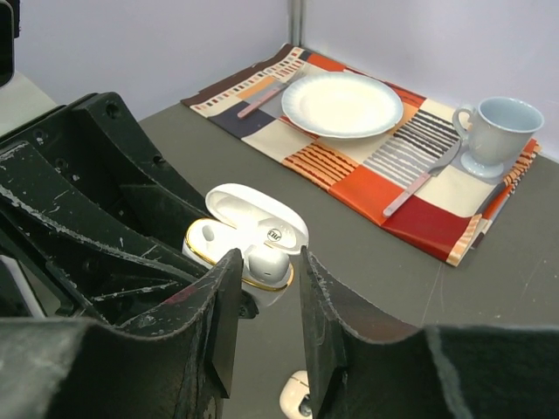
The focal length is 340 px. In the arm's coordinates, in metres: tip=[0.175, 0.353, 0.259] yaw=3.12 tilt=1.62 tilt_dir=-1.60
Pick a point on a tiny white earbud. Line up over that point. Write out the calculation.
Tiny white earbud: at (266, 262)
Spot straight below the gripper: (270, 261)
Gap right in the picture: about -0.002 m
Gap up in the picture: about 0.000 m
Picture right, in the arm's axes = (cos(yaw), sin(yaw)) = (cos(3.12), sin(3.12)) = (-1.000, 0.022)
Picture up, in the arm's axes = (-sin(yaw), cos(yaw)) = (-0.022, -1.000)
Move = gap right * picture right + gap up * picture up = -0.002 * (-1.000, 0.022) + 0.000 * (-0.022, -1.000) = (0.002, 0.000) m
Target = tip + move = (0.175, 0.353) + (0.002, 0.000) = (0.177, 0.353) m
Distance to move = sqrt(0.002^2 + 0.000^2) = 0.002 m
Lined up before the move (within 0.02 m)? 0.002 < 0.02, so yes
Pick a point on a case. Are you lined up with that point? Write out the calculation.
Case: at (253, 218)
Spot straight below the gripper: (270, 261)
Gap right in the picture: about -0.008 m
Gap up in the picture: about 0.023 m
Picture right, in the arm's axes = (cos(yaw), sin(yaw)) = (cos(3.12), sin(3.12)) = (-1.000, 0.022)
Picture up, in the arm's axes = (-sin(yaw), cos(yaw)) = (-0.022, -1.000)
Move = gap right * picture right + gap up * picture up = -0.008 * (-1.000, 0.022) + 0.023 * (-0.022, -1.000) = (0.007, -0.023) m
Target = tip + move = (0.175, 0.353) + (0.007, -0.023) = (0.182, 0.330) m
Distance to move = sqrt(0.007^2 + (-0.023)^2) = 0.024 m
Lined up (within 0.02 m)? 0.024 >= 0.02, so no
